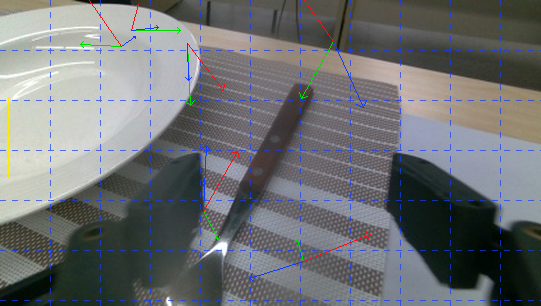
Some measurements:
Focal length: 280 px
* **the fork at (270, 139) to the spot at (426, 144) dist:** 10 centimetres
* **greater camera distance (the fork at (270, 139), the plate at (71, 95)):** the plate
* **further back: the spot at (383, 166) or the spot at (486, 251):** the spot at (383, 166)
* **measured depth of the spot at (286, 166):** 17 centimetres
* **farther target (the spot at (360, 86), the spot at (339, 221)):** the spot at (360, 86)
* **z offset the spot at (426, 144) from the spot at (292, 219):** 3 centimetres
